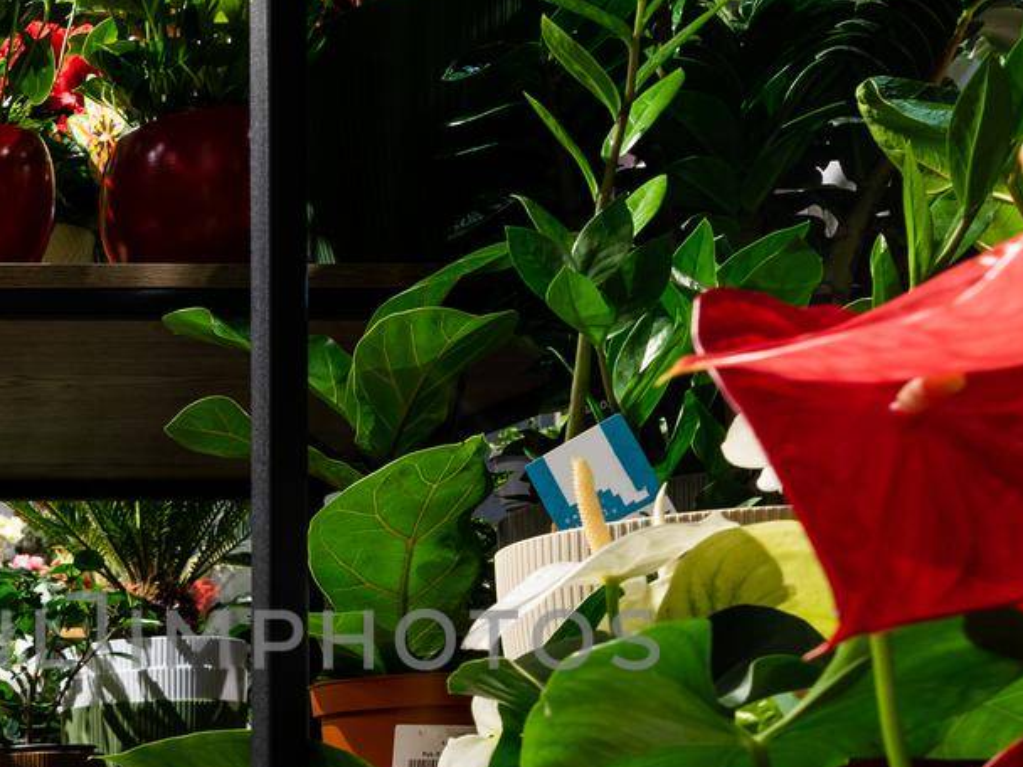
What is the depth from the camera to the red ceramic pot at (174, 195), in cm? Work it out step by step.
Edges: (176, 111), (176, 264)
Actual size across the line of sight: about 13.1 cm
Size in the image = 264 - 111 = 153 px
Focal length: about 2100 px
Distance from the camera = focal length * actual size / size in the image = 2100 * 13.1 / 153 = 179.8 cm
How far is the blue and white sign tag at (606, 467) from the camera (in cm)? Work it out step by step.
Edges: (547, 513), (646, 457)
Actual size across the line of sight: about 6.3 cm
Size in the image = sqrt((646 - 547)^2 + (513 - 457)^2) = 114 px
Distance from the camera = focal length * actual size / size in the image = 2100 * 6.3 / 114 = 116.1 cm
